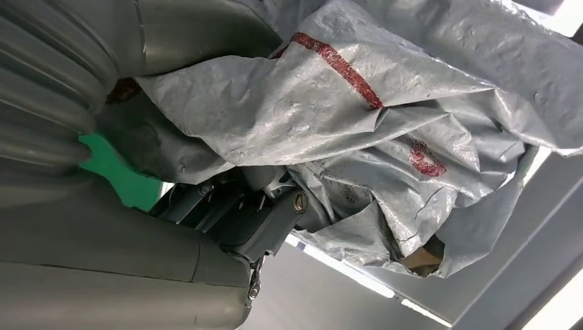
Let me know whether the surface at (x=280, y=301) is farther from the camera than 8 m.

no

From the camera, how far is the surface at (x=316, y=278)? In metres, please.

3.20

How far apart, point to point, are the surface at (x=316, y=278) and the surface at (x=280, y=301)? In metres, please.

0.46

